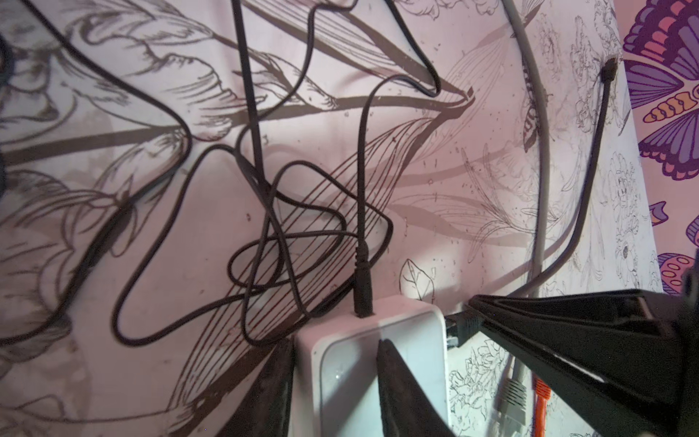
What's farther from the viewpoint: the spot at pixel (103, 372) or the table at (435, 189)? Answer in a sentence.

For the spot at pixel (103, 372) versus the table at (435, 189), the deeper object is the table at (435, 189).

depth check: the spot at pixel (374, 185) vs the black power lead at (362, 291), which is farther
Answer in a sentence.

Of the spot at pixel (374, 185) and the black power lead at (362, 291), the one sitting further away is the spot at pixel (374, 185).

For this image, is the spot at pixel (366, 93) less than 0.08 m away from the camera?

No

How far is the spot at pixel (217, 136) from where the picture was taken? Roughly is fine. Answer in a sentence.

In camera coordinates, the spot at pixel (217, 136) has a depth of 0.09 m.

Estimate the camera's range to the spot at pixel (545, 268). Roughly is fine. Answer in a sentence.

The camera sees the spot at pixel (545, 268) at a depth of 0.22 m.

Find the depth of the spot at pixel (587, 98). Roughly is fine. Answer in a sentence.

The distance from the camera to the spot at pixel (587, 98) comes out to 0.30 m.

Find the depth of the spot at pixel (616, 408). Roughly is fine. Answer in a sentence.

The camera is separated from the spot at pixel (616, 408) by 0.10 m.

